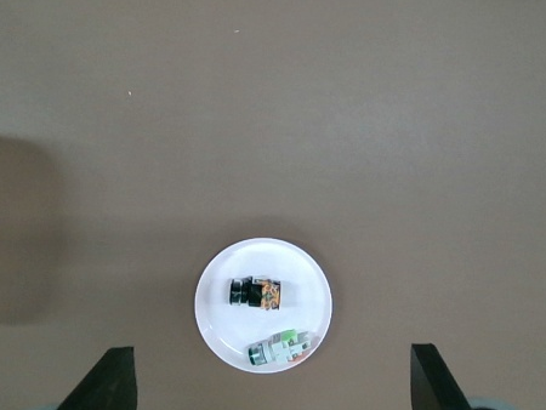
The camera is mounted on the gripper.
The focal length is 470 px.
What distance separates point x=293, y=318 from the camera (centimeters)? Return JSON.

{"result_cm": 65.2}

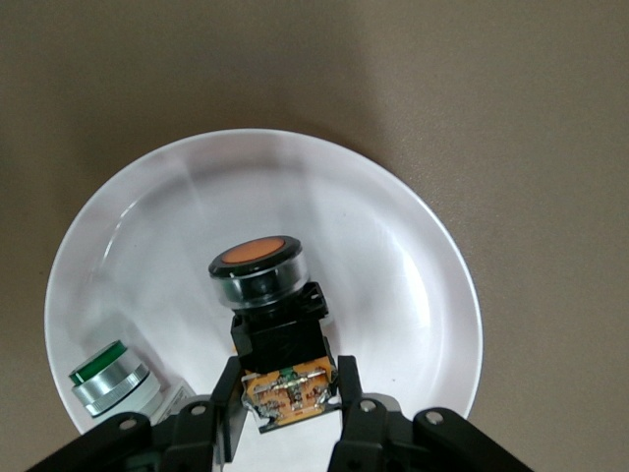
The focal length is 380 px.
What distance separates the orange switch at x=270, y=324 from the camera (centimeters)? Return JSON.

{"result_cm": 13.8}

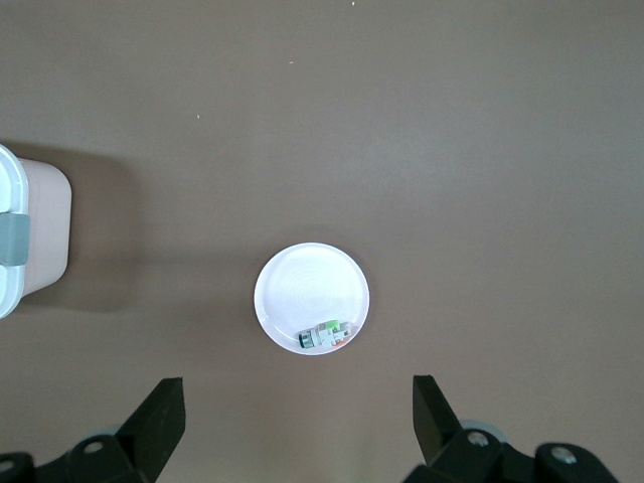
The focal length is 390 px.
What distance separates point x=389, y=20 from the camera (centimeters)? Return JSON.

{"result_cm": 59.2}

